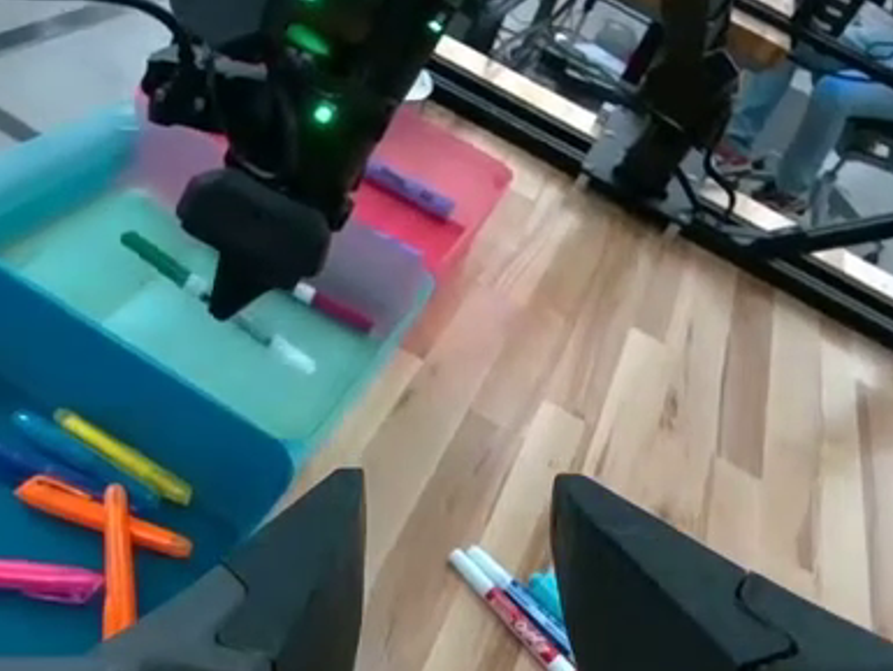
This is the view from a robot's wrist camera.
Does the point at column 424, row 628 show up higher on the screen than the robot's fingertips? No.
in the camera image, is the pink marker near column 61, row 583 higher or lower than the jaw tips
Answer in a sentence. The pink marker near column 61, row 583 is lower in the camera image.
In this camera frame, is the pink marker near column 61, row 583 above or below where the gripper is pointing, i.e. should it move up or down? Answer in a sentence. Pointing the TCP at the pink marker near column 61, row 583 means moving it in the image down.
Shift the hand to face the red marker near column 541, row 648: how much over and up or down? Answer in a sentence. For a straight-on approach to the red marker near column 541, row 648, shift the end effector 6.3 cm right and 21.8 cm down.
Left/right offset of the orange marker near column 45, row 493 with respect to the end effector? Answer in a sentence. Relative to the jaws, the side-to-side position of the orange marker near column 45, row 493 is 18.5 cm left.
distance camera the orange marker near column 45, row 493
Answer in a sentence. The z-distance from the camera to the orange marker near column 45, row 493 is 36.3 cm.
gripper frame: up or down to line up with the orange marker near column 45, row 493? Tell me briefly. Go down.
